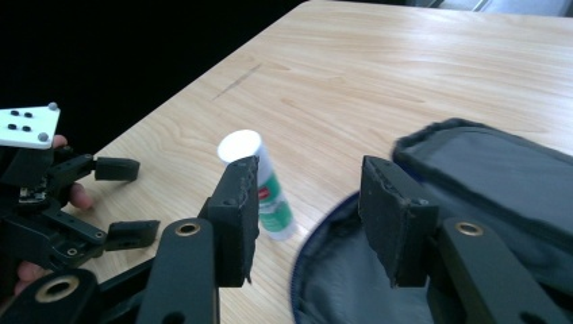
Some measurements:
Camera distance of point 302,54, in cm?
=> ~40.5cm
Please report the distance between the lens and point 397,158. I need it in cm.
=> ~20.9cm
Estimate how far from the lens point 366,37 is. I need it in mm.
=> ~393mm
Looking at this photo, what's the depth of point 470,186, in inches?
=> ~7.0in
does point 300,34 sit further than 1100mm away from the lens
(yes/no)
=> no
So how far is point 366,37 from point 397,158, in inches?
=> ~9.8in
